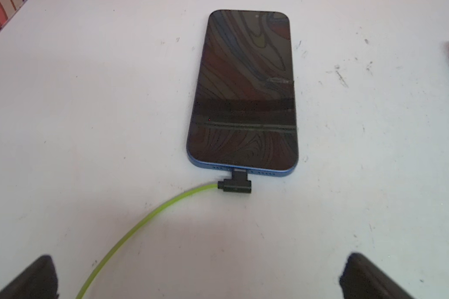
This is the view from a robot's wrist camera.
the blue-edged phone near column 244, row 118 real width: 0.070m
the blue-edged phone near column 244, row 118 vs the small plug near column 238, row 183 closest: the small plug
